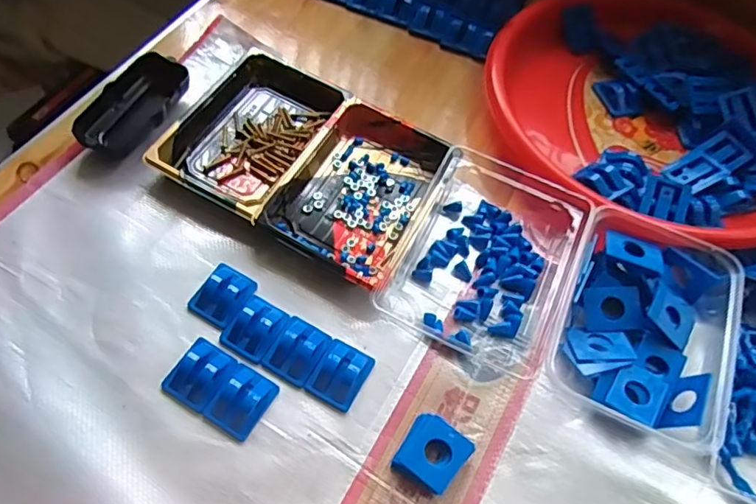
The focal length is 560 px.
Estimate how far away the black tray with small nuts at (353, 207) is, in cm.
45.4
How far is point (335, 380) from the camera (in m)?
0.38
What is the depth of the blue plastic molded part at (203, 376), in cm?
38.1
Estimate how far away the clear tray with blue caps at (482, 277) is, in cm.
42.9
